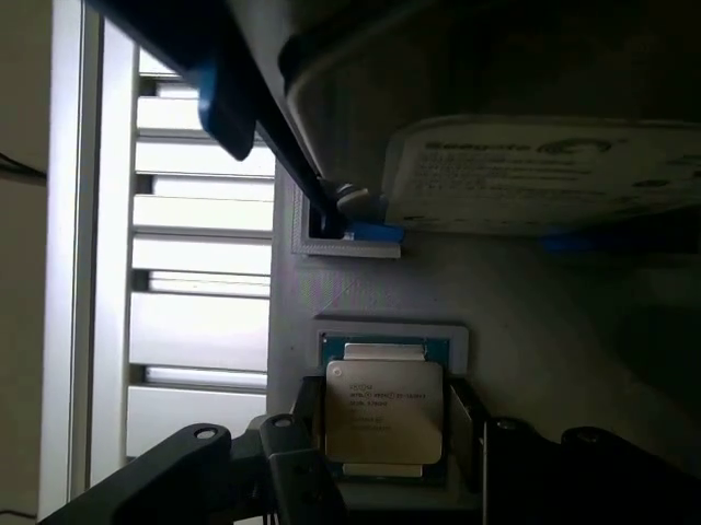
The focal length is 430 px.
- How far away from the viewer does pixel column 177, row 268 sit? Reply in plain English.
- Estimated at 17.6 cm.
- how far pixel column 495, row 316 from pixel column 172, row 407
Reply in plain English.
- My estimate is 13.4 cm.
- Quick one: depth of pixel column 172, row 407? Reply in plain English.
- 17.5 cm from the camera.
